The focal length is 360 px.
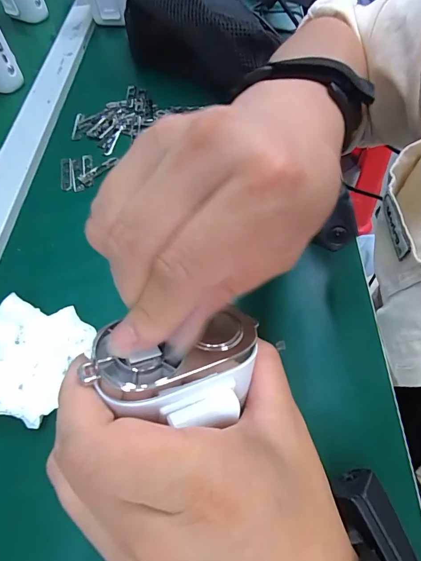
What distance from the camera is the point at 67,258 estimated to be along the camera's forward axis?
0.294 metres

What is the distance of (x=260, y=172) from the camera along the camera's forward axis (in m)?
0.102

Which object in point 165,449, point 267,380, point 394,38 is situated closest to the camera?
point 165,449

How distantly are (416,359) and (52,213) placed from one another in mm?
305

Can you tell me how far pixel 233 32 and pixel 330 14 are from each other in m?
0.104

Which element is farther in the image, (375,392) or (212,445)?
(375,392)

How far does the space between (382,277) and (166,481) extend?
0.667 feet

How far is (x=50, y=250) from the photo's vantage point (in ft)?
0.981

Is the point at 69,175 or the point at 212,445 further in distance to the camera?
the point at 69,175

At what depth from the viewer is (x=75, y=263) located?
29.1 cm

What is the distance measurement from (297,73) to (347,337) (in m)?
0.163

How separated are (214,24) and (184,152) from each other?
301 millimetres

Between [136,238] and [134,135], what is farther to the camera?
[134,135]

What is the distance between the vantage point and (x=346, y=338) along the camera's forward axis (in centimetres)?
23.9

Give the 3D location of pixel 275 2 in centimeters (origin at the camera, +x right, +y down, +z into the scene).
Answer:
(8.6, -37.1, 45.1)

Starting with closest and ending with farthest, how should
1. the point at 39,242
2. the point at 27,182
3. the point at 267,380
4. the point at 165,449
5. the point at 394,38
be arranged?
the point at 165,449, the point at 267,380, the point at 394,38, the point at 39,242, the point at 27,182

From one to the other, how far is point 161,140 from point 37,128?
1.088ft

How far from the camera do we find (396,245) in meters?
0.221

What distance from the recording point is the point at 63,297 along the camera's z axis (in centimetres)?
26.9

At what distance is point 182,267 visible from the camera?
0.357ft

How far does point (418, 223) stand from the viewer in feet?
0.821

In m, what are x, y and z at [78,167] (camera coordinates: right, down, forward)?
(-0.132, -0.114, 0.344)

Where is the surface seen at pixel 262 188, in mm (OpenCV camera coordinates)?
(15, -27, 102)
